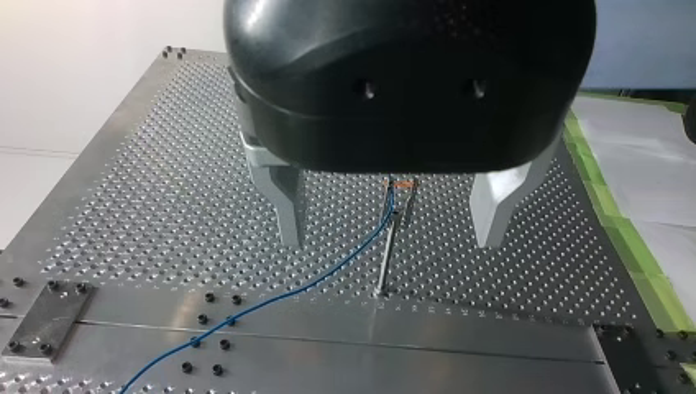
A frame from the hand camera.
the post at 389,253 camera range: 560 mm.
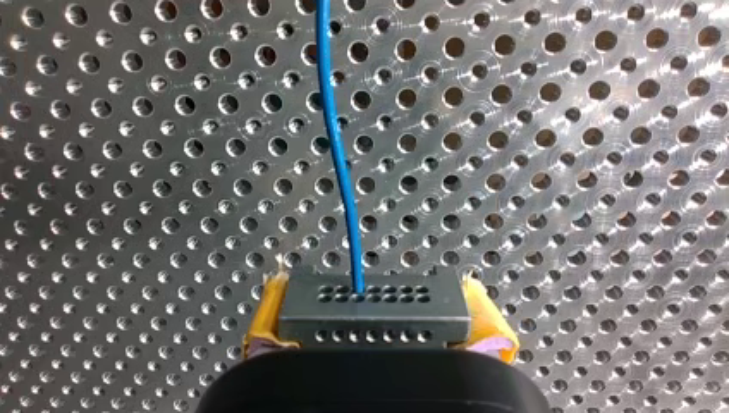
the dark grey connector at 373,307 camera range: 111 mm.
